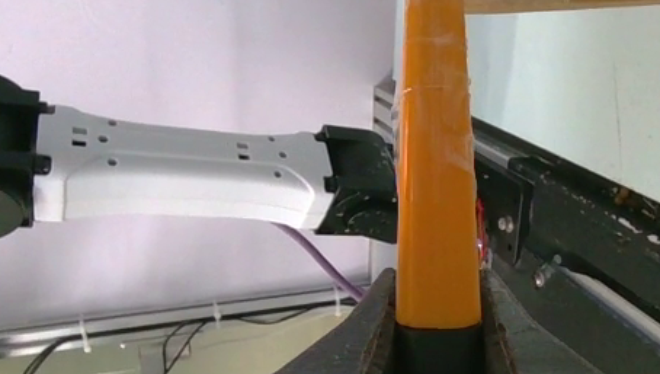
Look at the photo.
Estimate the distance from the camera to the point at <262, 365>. 89.0cm
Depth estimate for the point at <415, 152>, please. 11.8cm
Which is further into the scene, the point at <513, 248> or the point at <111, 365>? the point at <111, 365>
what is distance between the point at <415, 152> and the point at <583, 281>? 33.4cm
